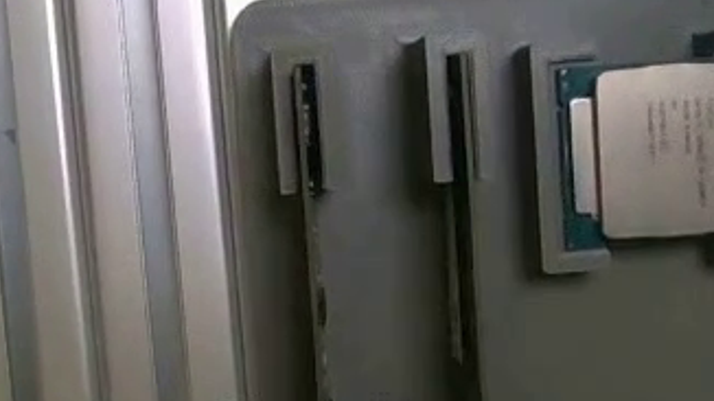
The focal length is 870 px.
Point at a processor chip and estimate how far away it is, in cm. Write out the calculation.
Pixel: (675, 169)
Edges: (673, 63), (681, 236)
Apparent size = sqrt((681 - 673)**2 + (236 - 63)**2) = 173 px
Real size ~ 4.3 cm
Depth = focal length * real size / apparent size = 870 * 4.3 / 173 = 21.6 cm
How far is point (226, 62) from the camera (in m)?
0.236
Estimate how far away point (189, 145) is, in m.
0.237
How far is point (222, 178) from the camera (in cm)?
23.7
